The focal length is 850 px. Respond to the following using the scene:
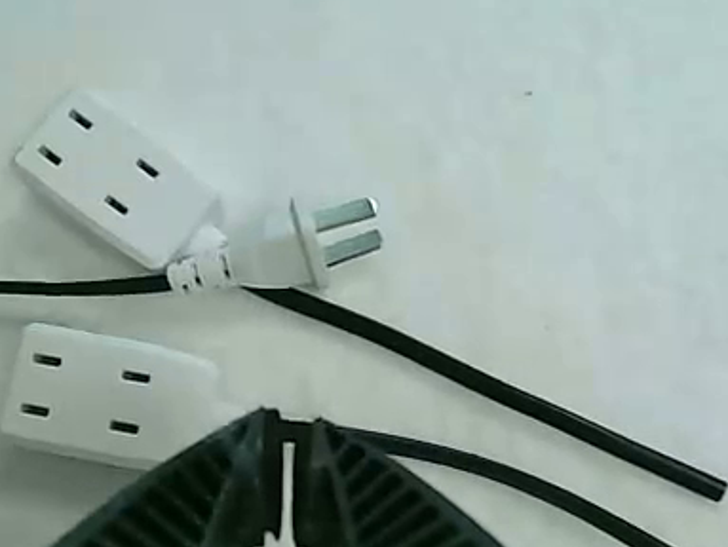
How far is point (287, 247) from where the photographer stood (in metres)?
0.210

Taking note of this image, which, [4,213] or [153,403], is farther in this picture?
[4,213]

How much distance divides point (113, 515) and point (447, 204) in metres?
0.143

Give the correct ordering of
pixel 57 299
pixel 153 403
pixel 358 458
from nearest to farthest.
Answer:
pixel 358 458 → pixel 153 403 → pixel 57 299

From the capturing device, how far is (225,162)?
0.781 feet

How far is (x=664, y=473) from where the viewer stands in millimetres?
200

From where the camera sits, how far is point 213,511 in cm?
11.0

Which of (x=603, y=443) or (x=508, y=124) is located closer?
(x=603, y=443)

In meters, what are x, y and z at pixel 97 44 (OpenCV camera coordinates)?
(-0.078, -0.067, 0.255)

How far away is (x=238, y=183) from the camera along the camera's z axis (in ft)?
0.773

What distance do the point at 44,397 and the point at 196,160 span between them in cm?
7.8

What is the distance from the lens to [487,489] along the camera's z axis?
8.01 inches

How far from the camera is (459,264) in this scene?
22.3cm

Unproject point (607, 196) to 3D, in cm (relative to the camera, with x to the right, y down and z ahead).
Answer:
(6.3, -2.0, 22.6)

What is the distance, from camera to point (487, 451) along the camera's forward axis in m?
0.206

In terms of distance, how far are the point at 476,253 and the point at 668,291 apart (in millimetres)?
48

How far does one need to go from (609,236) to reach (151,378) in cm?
12.0

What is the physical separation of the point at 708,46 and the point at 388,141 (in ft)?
0.292

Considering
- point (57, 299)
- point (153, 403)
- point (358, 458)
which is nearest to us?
point (358, 458)

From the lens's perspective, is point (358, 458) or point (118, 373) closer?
point (358, 458)

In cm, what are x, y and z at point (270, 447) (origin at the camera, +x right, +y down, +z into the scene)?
(-1.4, 2.7, 13.0)

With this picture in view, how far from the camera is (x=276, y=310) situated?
22.2 centimetres

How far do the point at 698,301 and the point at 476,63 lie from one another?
8.7 centimetres
